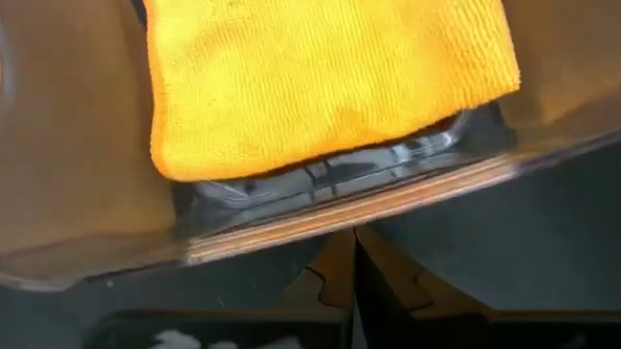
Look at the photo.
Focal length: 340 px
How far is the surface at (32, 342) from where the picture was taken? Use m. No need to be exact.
0.19
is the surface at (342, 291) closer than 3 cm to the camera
No.
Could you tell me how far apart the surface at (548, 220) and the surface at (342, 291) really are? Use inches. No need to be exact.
6
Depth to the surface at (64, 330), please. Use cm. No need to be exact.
18
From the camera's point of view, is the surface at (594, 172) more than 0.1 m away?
Yes.
